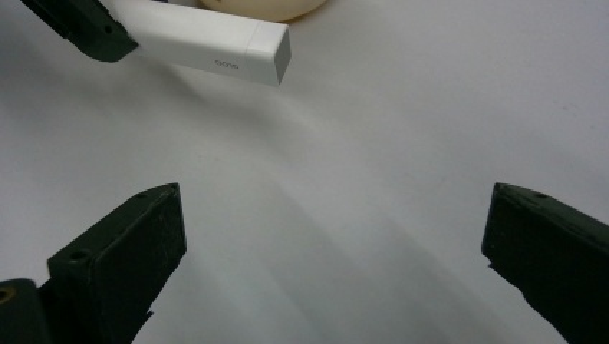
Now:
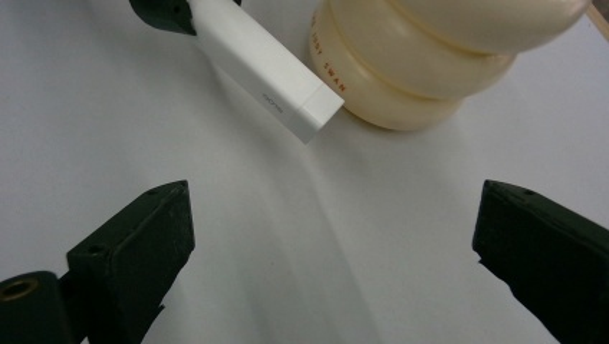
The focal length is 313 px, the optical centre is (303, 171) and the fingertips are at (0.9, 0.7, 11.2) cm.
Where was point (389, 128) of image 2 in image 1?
[304, 13]
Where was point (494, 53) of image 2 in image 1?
out of view
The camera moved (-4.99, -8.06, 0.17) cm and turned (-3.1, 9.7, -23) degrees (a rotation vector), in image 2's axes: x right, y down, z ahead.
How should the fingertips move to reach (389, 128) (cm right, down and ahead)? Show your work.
Same point in image 1: (304, 13)
Lens distortion: small
With the camera's turn undone = (304, 13) rotated by (3.1, -9.7, 23) degrees = (318, -5)
Shift in y = -5 − 128 = -133 px
Pixels from centre = -5 − 171 = -176 px
Depth = (focal length × move down − pixels from centre × move ahead) / shift = (313 × (-8.06) − (-176) × 0.17) / (-133) = (-2522.78 − (-29.92)) / (-133) = -2492.86 / (-133) = 18.7 cm
Right of the camera = (x − centre x) × depth / focal length = (389 − 303) × 18.7 / 313 = 5.1 cm
Down from the camera = (y − centre y) × depth / focal length = (128 − 171) × 18.7 / 313 = -2.6 cm
Offset = (right, down, depth) − fingertips = (5.1, -2.6, 18.7) − (0.9, 0.7, 11.2) = (4.2, -3.3, 7.5) cm
Would closing now pinch that exact spot? no
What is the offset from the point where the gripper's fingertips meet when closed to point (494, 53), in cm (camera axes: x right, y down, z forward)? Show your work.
Same point in image 1: out of view, so can't triangulate
Depth ≈ 13.0 cm
Right of the camera = (x − centre x) × depth / focal length = (494 − 303) × 13.0 / 313 = 7.9 cm
Down from the camera = (y − centre y) × depth / focal length = (53 − 171) × 13.0 / 313 = -4.9 cm
Offset = (right, down, depth) − fingertips = (7.9, -4.9, 13.0) − (0.9, 0.7, 11.2) = (7.0, -5.6, 1.8) cm
Would closing now pinch that exact spot? no
